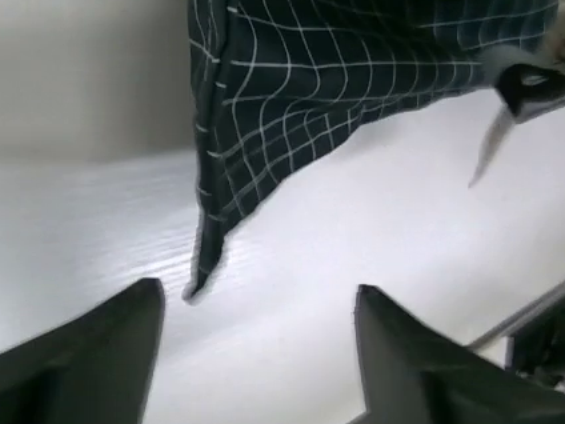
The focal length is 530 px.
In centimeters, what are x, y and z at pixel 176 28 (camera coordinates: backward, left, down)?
(-21.4, 4.3, -7.4)

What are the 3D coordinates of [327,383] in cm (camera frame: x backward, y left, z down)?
(-31.4, -2.7, 10.3)

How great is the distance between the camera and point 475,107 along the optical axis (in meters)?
0.366

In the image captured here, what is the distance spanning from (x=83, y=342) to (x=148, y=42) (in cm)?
14.5

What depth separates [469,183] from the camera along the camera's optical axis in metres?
0.379

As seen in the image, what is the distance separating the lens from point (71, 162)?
19.7cm

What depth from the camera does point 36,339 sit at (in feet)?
0.319

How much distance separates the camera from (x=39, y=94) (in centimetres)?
18.6

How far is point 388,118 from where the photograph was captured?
30.6 cm

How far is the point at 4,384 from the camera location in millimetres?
73

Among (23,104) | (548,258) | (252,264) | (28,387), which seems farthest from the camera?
(548,258)

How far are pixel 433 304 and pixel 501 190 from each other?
0.361 ft

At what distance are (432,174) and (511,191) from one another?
0.114 metres

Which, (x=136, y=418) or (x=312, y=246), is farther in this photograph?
(x=312, y=246)

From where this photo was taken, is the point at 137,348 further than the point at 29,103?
No

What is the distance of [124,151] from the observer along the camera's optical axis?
209 millimetres

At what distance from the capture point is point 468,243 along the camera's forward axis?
393 mm

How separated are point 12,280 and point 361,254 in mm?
192

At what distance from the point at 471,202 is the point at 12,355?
0.351 m

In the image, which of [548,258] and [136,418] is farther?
[548,258]

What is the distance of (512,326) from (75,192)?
1.345 feet

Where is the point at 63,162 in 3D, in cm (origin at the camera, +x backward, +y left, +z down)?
(-19.5, 8.2, -1.9)

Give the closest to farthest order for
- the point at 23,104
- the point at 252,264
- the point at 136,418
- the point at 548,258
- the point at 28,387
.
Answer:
the point at 28,387
the point at 136,418
the point at 23,104
the point at 252,264
the point at 548,258
